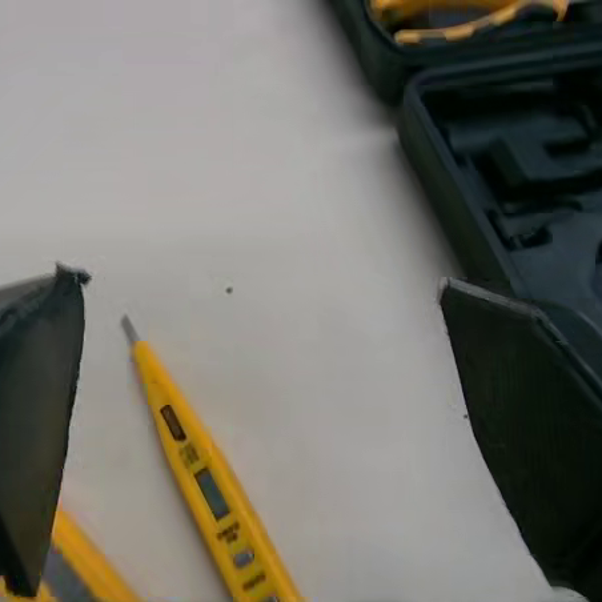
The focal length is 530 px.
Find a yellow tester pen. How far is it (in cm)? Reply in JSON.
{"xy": [261, 586], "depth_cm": 16.1}
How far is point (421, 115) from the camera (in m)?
0.25
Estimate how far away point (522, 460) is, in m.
0.07
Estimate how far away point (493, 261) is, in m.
0.21
